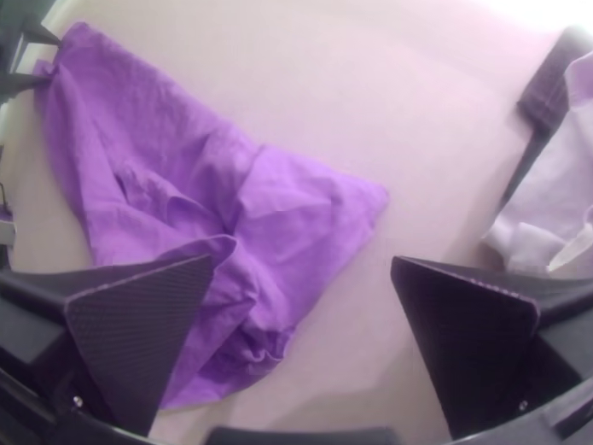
The real-world distance between the shirt seen at (277, 215) and the spot at pixel (212, 222) is approximately 46mm.
From where the picture was taken, the shirt seen at (277, 215) is about 166mm away.
From the lens, the spot at pixel (270, 73) is about 224mm away.
Measured point to point, the spot at pixel (270, 73) and the spot at pixel (128, 103) are 172mm apart.
Looking through the camera, the spot at pixel (452, 43) is about 179mm away.
The spot at pixel (128, 103) lies at roughly 267mm from the camera.
The camera sees the spot at pixel (217, 221) at a depth of 182mm.
From the camera's viewpoint, the closer of the spot at pixel (159, 271) and the spot at pixel (212, 222) is the spot at pixel (159, 271).
